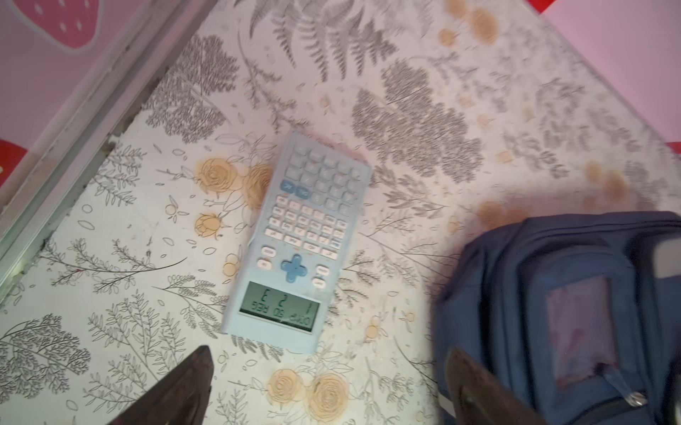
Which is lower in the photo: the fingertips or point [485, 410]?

In the photo, point [485, 410] appears lower than the fingertips.

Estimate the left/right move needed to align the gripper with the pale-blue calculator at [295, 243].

27 millimetres left, approximately.

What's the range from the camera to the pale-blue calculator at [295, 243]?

Around 198 millimetres.

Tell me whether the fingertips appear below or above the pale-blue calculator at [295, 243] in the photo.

The fingertips appear below the pale-blue calculator at [295, 243] in the photo.

